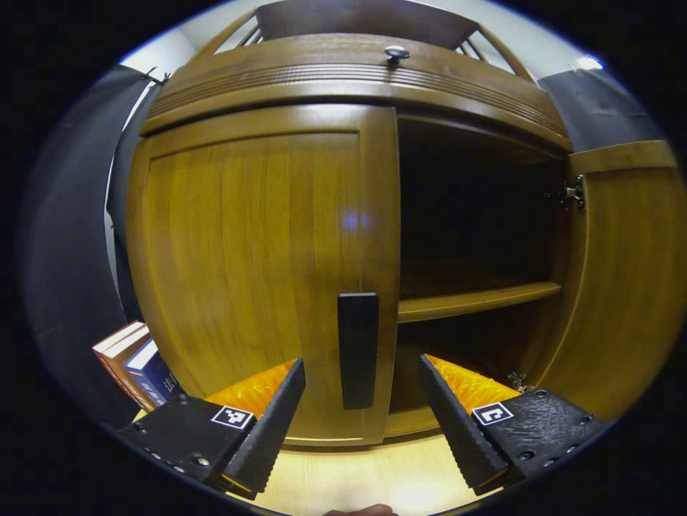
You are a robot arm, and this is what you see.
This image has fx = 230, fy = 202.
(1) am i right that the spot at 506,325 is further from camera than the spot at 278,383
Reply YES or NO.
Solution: YES
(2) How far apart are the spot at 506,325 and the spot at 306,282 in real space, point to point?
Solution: around 40.7 centimeters
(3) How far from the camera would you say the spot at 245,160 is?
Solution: around 16.2 centimeters
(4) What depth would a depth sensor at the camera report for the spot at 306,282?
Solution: around 19.0 centimeters
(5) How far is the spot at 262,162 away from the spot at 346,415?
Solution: around 33.8 centimeters
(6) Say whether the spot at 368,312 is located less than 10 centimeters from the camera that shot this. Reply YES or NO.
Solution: NO
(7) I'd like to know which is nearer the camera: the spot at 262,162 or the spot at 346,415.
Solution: the spot at 262,162
